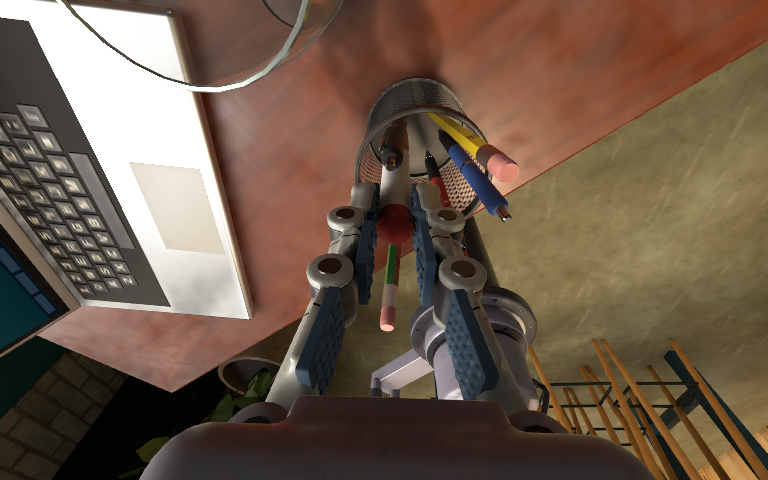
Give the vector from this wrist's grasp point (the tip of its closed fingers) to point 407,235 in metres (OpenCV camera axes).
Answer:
(0.005, 0.006, -0.003)

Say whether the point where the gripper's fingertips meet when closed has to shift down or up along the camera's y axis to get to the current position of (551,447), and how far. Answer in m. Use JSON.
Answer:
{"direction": "down", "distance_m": 0.039}

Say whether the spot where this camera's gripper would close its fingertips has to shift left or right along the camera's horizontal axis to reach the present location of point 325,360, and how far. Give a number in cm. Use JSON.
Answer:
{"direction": "left", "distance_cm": 2.1}

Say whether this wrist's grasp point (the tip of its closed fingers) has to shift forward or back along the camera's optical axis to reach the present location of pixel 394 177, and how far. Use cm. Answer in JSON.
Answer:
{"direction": "forward", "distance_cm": 1.9}

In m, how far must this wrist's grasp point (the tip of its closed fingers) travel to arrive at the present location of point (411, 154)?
0.146

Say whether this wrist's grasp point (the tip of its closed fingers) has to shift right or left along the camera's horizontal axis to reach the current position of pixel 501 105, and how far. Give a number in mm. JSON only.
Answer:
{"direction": "right", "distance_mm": 90}

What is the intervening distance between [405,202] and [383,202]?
0.034 ft

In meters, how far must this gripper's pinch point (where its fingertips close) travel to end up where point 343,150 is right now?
0.155

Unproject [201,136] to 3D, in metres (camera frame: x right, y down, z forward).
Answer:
(-0.153, -0.087, 0.252)

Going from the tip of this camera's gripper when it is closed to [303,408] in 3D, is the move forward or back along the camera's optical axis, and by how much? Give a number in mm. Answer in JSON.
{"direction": "back", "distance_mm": 87}

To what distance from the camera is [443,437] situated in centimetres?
4.6

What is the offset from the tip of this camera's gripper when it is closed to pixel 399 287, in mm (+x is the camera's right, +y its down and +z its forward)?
(79, 266, 1492)

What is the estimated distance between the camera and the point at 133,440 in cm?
120.5

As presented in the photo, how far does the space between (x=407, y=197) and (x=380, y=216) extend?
21 millimetres

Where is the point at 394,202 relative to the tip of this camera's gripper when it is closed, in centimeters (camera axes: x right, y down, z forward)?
(0.0, -0.9, -0.2)

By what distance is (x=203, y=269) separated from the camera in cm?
34.4

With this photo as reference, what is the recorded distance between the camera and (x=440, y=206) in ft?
0.427

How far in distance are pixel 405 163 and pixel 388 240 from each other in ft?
0.202

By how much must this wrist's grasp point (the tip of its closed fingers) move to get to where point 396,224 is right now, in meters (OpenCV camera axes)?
(0.000, 0.002, -0.006)

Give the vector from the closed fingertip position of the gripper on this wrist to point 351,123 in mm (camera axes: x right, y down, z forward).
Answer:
(-33, -91, 116)
